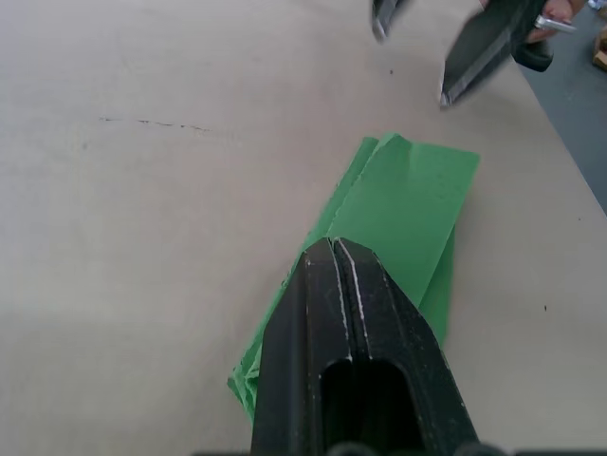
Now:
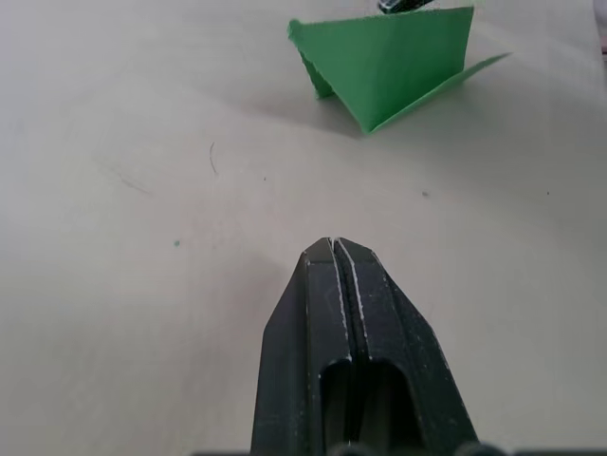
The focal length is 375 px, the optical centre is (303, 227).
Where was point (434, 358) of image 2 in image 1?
on the gripper
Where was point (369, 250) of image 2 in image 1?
on the gripper
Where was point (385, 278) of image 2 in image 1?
on the gripper
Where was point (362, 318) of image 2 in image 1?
on the gripper
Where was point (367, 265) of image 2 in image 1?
on the gripper
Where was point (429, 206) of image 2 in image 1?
hidden
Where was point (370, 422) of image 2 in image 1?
on the gripper
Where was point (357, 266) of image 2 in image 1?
on the gripper
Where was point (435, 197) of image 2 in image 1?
hidden
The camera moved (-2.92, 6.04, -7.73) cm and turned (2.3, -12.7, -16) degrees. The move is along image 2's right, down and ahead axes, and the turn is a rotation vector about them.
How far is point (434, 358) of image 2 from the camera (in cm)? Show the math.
Match in image 1: it moves with the camera, so can't triangulate
Depth by eye ≈ 6.1 cm
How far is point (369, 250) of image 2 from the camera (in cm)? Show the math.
Match in image 1: it moves with the camera, so can't triangulate
Depth by eye ≈ 8.2 cm
